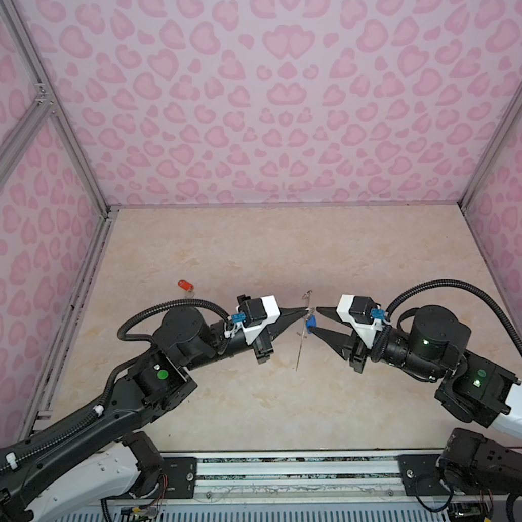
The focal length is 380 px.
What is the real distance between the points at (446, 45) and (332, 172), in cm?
43.5
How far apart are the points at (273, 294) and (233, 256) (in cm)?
17.0
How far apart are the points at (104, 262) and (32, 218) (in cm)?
23.7
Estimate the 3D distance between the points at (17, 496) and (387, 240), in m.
1.007
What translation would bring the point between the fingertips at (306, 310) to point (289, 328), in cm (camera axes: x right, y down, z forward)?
-2.5, 3.3, 1.1
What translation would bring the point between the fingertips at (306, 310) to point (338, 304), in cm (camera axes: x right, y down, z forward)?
4.1, -2.0, -6.2
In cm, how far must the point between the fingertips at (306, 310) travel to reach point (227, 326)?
15.6
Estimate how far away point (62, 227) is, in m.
1.045
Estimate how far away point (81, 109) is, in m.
0.998
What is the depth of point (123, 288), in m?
1.044
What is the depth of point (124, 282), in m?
1.052
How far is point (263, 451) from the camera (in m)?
0.783
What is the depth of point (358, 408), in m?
0.836
